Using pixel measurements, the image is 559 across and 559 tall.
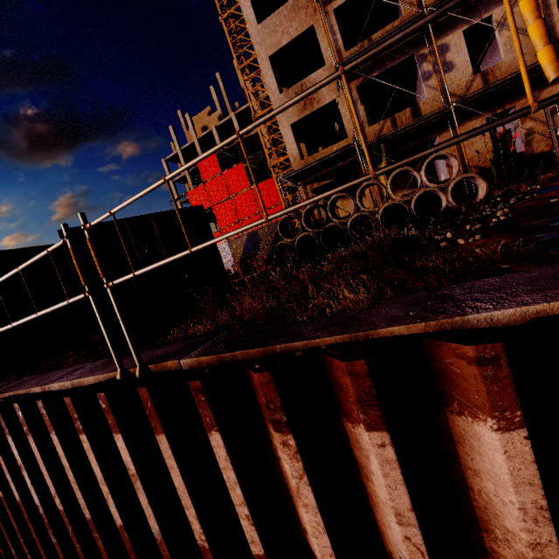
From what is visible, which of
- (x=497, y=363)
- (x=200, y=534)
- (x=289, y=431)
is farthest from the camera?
(x=200, y=534)

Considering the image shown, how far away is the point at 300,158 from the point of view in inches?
662

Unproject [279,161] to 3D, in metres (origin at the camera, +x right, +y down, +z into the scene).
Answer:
(0.04, -12.13, 28.64)

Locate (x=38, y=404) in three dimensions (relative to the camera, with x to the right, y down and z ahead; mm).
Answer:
(-2250, 1172, 2613)

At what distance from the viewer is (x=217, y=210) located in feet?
150

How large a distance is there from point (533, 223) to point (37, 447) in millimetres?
5702

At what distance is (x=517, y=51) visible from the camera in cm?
107

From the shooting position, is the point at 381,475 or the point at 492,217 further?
the point at 492,217

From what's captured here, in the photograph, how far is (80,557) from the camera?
2.98m

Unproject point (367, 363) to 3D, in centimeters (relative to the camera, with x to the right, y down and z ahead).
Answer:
(39, 37, 124)

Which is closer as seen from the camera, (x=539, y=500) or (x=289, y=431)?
(x=539, y=500)

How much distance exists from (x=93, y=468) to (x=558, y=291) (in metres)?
3.79

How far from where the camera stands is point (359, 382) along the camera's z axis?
4.17ft

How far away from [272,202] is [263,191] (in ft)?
6.90

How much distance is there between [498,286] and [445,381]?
685 mm

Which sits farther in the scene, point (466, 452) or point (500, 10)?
point (500, 10)

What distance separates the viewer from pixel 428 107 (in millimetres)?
13789

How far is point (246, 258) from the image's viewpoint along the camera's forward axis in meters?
16.0

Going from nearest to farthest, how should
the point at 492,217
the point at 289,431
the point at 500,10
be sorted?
the point at 289,431, the point at 492,217, the point at 500,10

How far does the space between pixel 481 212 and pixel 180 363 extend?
28.0ft

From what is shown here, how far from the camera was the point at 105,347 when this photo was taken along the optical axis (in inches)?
136

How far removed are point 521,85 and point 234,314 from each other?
16446 mm

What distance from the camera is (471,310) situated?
1.34 m
